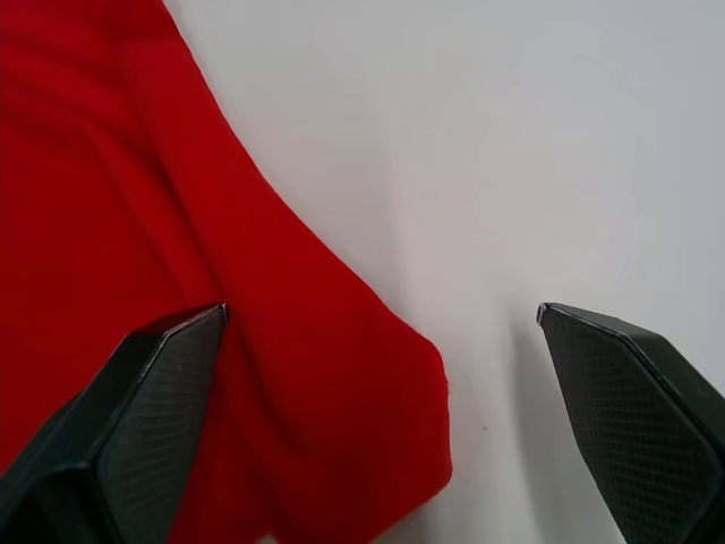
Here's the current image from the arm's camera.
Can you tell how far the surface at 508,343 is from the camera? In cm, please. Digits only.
11.3

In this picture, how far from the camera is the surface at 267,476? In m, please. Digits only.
0.093

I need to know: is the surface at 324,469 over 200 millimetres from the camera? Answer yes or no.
no

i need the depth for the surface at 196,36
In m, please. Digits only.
0.166

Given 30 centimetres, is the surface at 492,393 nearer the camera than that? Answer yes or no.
yes

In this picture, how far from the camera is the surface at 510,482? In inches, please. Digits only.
3.9

